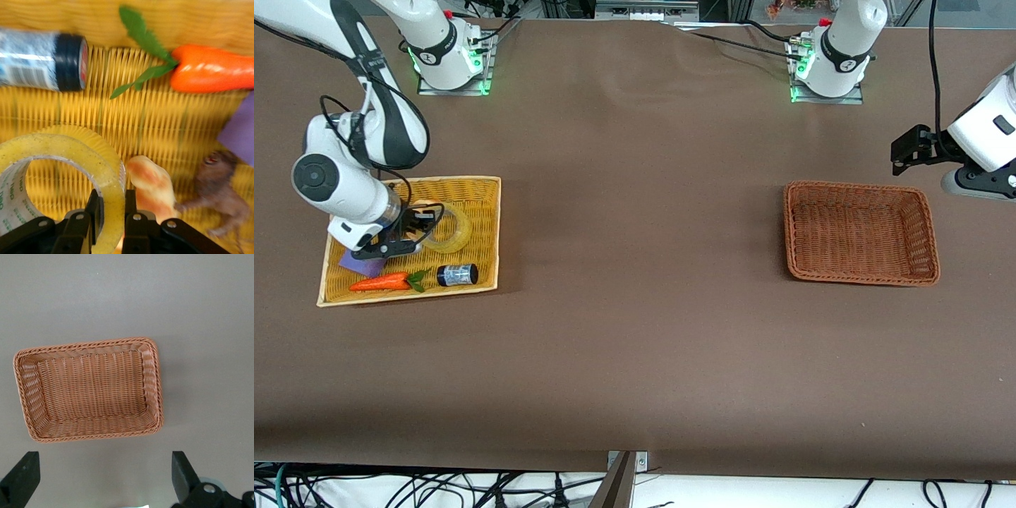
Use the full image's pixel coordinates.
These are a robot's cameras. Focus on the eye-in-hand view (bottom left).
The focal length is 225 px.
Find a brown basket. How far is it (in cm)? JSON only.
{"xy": [153, 381], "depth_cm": 54.3}
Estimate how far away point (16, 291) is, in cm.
54.4
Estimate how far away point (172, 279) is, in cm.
53.1
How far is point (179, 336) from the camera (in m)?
0.56
